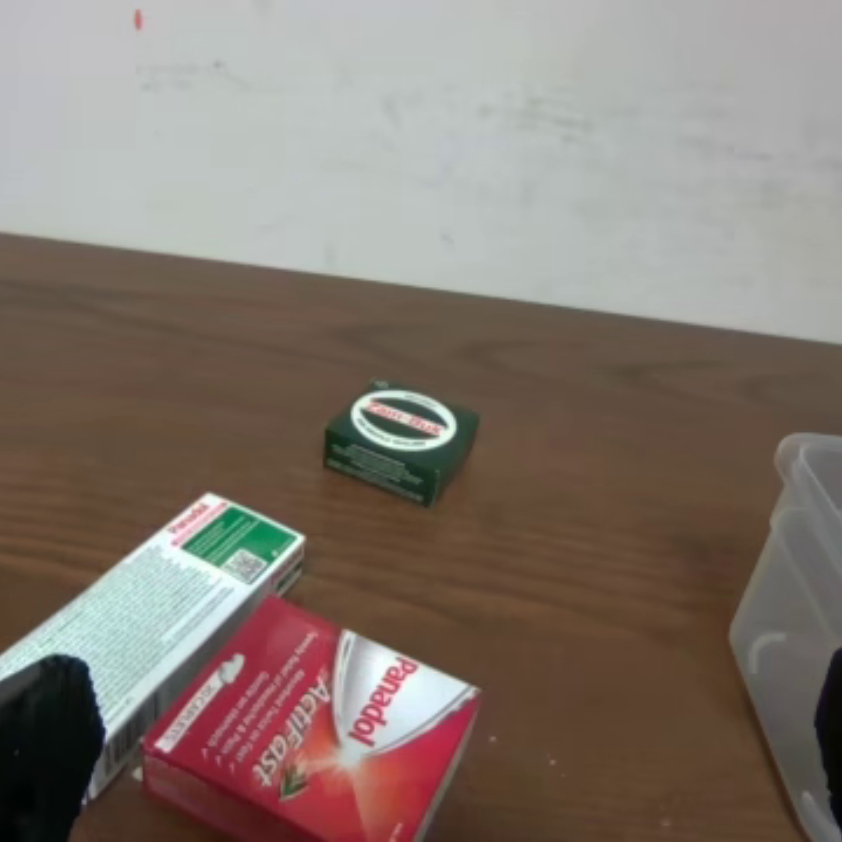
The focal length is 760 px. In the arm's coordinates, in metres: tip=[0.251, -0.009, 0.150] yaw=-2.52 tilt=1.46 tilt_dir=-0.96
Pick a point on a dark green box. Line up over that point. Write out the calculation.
Dark green box: pixel (401, 436)
Going straight down, the gripper lands: below the image
Gap right in the image: about 0.001 m
Gap up in the image: about 0.262 m
Image right, in the arm's axes = (cos(yaw), sin(yaw)) = (cos(-2.52), sin(-2.52)) = (-0.813, -0.582)
Image up, in the arm's axes = (-sin(yaw), cos(yaw)) = (0.582, -0.813)
Move = gap right * image right + gap up * image up = 0.001 * (-0.813, -0.582) + 0.262 * (0.582, -0.813) = (0.152, -0.214) m
Target = tip + move = (0.251, -0.009) + (0.152, -0.214) = (0.403, -0.223) m
Length of the move = sqrt(0.152^2 + (-0.214)^2) = 0.262 m
Already lined up (within 0.02 m)? 0.262 >= 0.02, so no
